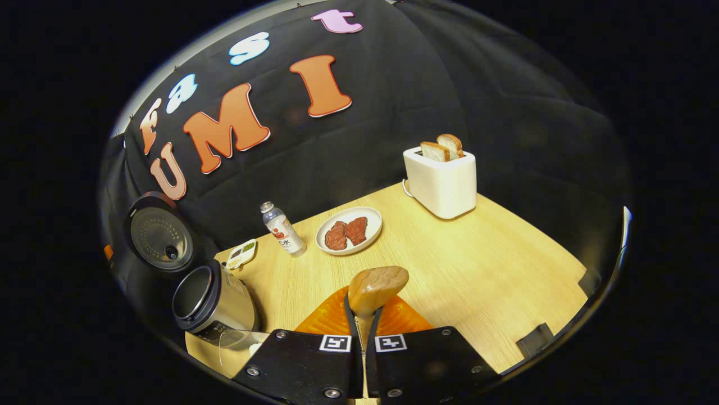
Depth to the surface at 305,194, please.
about 0.671 metres
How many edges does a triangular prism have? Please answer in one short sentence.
A triangular prism has nine edges.
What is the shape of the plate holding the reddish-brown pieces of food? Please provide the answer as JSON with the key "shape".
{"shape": "round"}
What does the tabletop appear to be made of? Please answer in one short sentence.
The tabletop appears to be made of light-coloured wood.
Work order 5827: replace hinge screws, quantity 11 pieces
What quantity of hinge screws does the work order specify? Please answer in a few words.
11 pieces
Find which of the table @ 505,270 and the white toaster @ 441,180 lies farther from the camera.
the white toaster
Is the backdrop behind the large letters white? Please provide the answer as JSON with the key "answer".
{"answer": "no"}
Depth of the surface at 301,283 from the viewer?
about 0.384 metres
